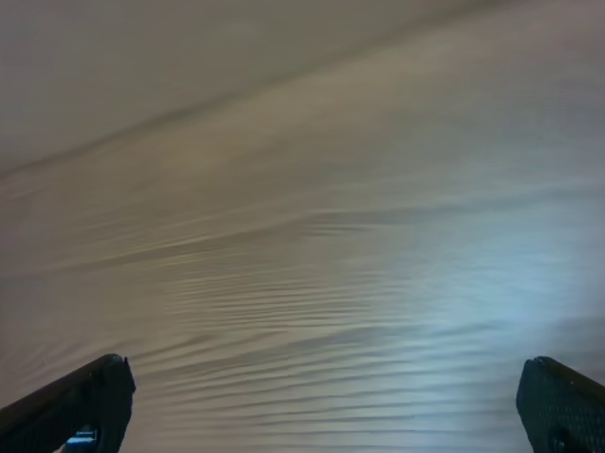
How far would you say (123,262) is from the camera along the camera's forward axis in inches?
19.05

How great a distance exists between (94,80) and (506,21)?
1.294 feet

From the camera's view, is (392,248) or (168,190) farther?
(168,190)

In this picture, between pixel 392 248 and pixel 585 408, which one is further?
pixel 392 248

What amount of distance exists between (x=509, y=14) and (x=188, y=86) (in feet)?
1.029

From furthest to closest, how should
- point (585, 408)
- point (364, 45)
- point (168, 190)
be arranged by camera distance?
point (168, 190), point (364, 45), point (585, 408)

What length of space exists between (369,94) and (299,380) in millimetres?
257

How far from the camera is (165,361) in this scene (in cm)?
42.1

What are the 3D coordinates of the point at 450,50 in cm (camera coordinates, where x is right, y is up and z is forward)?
(12.5, 14.9, 34.5)

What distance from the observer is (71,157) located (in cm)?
58.4

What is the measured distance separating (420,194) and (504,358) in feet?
0.444

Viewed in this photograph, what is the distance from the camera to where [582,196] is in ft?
0.899

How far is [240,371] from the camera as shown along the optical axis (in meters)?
0.376

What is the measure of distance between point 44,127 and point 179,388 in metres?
0.362

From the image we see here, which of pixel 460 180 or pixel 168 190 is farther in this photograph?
pixel 168 190

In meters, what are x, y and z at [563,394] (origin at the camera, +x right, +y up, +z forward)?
(0.049, -0.032, 0.076)

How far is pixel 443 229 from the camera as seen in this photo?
1.036 ft

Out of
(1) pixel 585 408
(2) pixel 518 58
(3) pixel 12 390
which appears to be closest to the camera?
(1) pixel 585 408

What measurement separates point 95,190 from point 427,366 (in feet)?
1.479

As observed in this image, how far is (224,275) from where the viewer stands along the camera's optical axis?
0.409 meters

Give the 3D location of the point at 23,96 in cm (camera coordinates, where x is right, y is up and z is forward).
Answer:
(-30.1, 14.1, 46.4)

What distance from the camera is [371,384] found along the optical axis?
0.316 meters

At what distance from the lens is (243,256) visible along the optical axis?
15.87 inches
